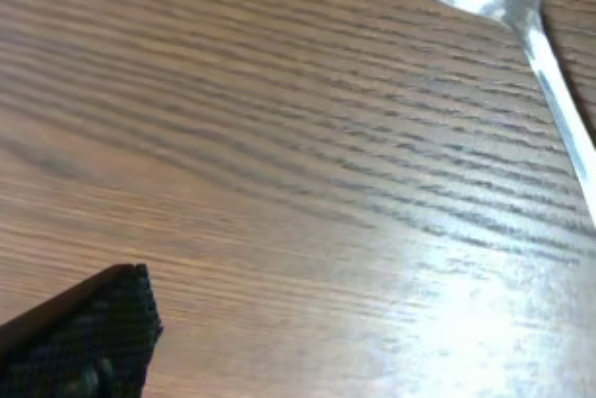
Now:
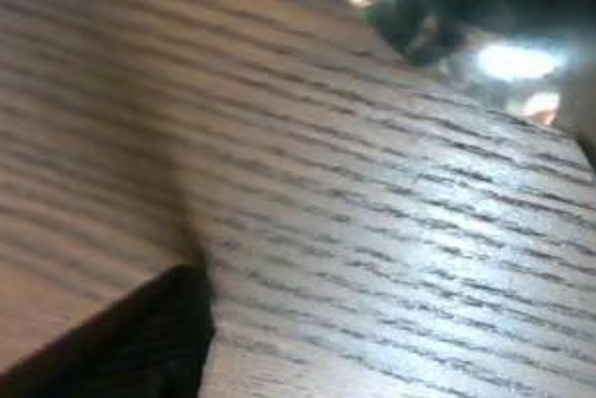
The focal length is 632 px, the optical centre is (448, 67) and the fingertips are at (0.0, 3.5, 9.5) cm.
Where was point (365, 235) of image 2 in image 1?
[407, 124]
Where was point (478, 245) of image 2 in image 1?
[473, 124]
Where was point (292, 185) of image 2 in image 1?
[361, 93]
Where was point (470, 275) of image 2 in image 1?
[470, 144]
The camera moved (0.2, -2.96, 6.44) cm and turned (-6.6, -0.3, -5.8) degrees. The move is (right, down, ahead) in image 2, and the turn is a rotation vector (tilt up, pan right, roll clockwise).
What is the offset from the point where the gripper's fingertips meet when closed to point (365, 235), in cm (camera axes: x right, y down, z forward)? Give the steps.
Same point in image 1: (407, 124)
Lens distortion: small
With the camera's turn undone = (407, 124) rotated by (6.6, 0.3, 5.8) degrees = (409, 47)
Disparity in y = 47 - 235 = -188 px
Pixels from centre = 47 - 67 = -20 px
Depth = (focal length * move down - pixels from centre * move ahead) / disparity = (632 * (-2.96) - (-20) * 6.44) / (-188) = (-1870.72 - (-128.8)) / (-188) = -1741.92 / (-188) = 9.3 cm
Right of the camera = (x - centre x) * depth / focal length = (365 - 448) * 9.3 / 632 = -1.2 cm
Down from the camera = (y - centre y) * depth / focal length = (235 - 67) * 9.3 / 632 = 2.5 cm
From the fingertips = (right, down, depth) - fingertips = (-1.2, 2.5, 9.3) - (0.0, 3.5, 9.5) = (-1.2, -1.0, -0.2) cm
If I closed now, would that point be between the fingertips? maybe
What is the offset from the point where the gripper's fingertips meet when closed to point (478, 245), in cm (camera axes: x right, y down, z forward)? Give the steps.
Same point in image 1: (473, 124)
Lens distortion: small
With the camera's turn undone = (473, 124) rotated by (6.6, 0.3, 5.8) degrees = (474, 54)
Disparity in y = 54 - 245 = -191 px
Pixels from centre = 54 - 67 = -13 px
Depth = (focal length * move down - pixels from centre * move ahead) / disparity = (632 * (-2.96) - (-13) * 6.44) / (-191) = (-1870.72 - (-83.72)) / (-191) = -1787 / (-191) = 9.4 cm
Right of the camera = (x - centre x) * depth / focal length = (478 - 448) * 9.4 / 632 = 0.4 cm
Down from the camera = (y - centre y) * depth / focal length = (245 - 67) * 9.4 / 632 = 2.6 cm
From the fingertips = (right, down, depth) - fingertips = (0.4, 2.6, 9.4) - (0.0, 3.5, 9.5) = (0.4, -0.9, -0.1) cm
If I closed now, would that point be between the fingertips? yes
